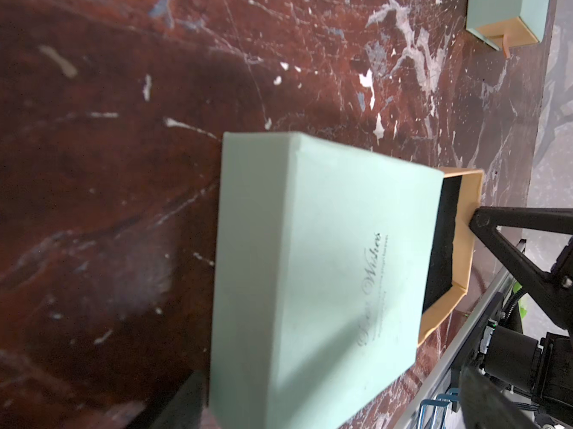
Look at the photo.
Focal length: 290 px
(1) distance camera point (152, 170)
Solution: 84 mm from the camera.
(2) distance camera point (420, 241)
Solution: 118 mm from the camera.
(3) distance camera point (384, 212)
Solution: 98 mm from the camera.
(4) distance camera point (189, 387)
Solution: 90 mm from the camera.
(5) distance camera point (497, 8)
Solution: 180 mm from the camera.
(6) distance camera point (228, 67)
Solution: 93 mm from the camera.
